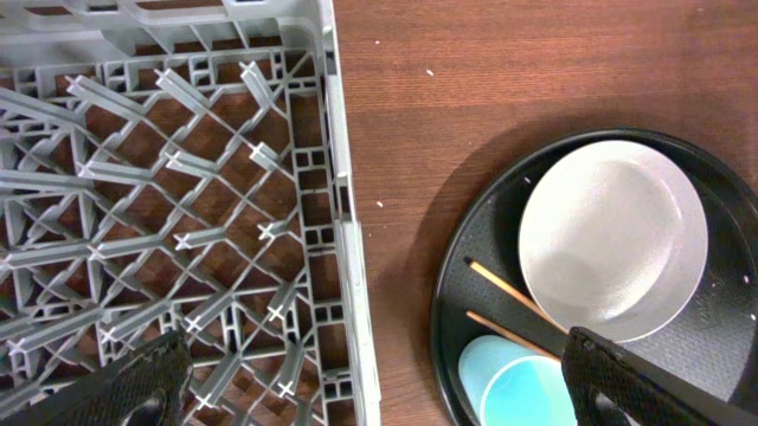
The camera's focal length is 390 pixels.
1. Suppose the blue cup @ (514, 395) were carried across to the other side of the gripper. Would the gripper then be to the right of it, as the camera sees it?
Yes.
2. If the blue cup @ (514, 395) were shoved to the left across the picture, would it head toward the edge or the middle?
The middle.
